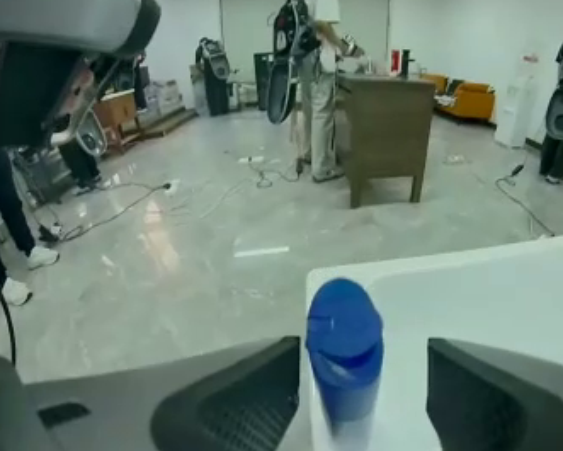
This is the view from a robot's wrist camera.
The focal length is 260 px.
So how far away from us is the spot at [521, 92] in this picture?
190 centimeters
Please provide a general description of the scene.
The photo shows a bright indoor room with a glossy, light-coloured floor, across which several cables run. In the foreground, a blue-capped object stands between two dark gripper fingers beside a white surface. Further back, people are standing among equipment and furniture, including a brown desk and orange seating.
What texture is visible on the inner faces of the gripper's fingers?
A fine grid-like, ridged texture.
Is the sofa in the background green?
No, it is orange.
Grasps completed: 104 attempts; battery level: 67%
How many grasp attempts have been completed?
A total of 104 grasp attempts have been completed.
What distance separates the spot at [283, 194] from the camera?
189 centimeters
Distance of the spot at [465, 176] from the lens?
179 centimeters
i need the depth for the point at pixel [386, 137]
130 centimeters
